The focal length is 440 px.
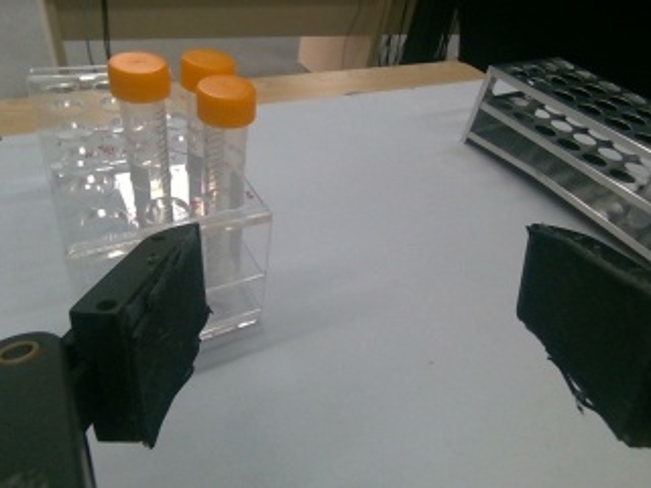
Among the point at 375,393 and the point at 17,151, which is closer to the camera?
the point at 375,393

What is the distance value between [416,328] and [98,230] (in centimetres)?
16.6

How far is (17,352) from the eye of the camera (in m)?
0.063

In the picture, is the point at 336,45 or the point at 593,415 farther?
the point at 336,45

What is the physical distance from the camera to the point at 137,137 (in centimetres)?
16.5

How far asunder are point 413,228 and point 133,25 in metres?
1.354

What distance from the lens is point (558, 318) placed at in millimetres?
88

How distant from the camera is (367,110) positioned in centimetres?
43.9

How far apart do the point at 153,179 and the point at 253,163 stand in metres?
0.165

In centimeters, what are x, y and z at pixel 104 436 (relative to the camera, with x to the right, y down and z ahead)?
(-3.5, 3.0, 6.9)

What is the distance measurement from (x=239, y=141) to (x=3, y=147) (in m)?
0.241

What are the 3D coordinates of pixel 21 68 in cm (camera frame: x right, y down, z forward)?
(-124.5, -72.2, 177.0)

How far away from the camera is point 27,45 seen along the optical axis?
1.937 meters

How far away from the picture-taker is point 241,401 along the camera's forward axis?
0.196 m

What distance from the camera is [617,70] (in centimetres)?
102.7

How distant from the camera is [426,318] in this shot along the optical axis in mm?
251

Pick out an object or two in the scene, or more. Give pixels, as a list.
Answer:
- clear plastic rack [104,216]

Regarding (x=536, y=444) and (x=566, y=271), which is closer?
(x=566, y=271)
